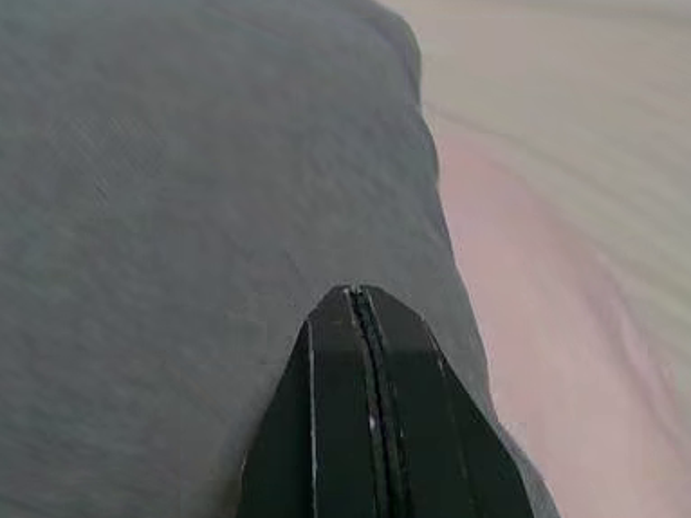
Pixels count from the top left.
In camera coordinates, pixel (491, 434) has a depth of 7.9 centimetres.
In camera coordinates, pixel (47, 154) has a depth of 14.8 centimetres.
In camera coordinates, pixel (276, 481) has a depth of 7.3 centimetres.
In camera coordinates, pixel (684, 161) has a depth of 65.0 centimetres.
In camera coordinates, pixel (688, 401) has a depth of 45.8 centimetres.
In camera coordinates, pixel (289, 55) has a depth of 20.9 centimetres.
